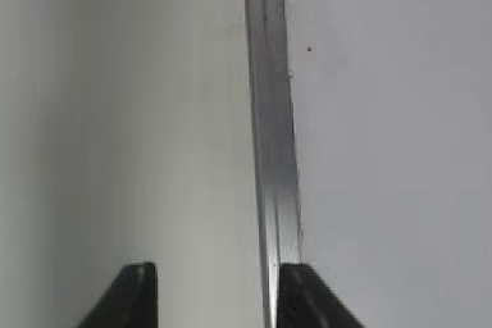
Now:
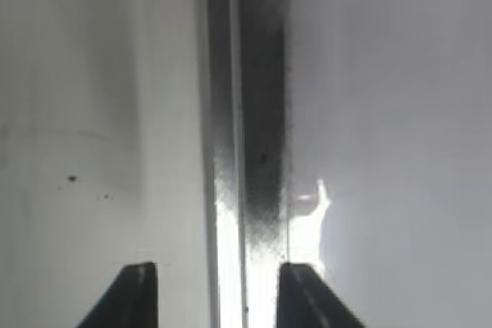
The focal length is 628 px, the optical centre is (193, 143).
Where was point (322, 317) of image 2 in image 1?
on the gripper
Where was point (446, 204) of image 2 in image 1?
out of view
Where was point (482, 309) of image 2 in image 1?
[375, 17]
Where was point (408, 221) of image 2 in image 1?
out of view
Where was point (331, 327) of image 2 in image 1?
on the gripper
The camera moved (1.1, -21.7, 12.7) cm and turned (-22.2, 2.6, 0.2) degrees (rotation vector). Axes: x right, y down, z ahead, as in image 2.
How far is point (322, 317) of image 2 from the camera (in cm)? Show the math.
In image 1: it moves with the camera, so can't triangulate
Estimated depth ≈ 9.7 cm
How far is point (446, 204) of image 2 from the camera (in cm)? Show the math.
In image 1: out of view, so can't triangulate
Estimated depth ≈ 13.9 cm
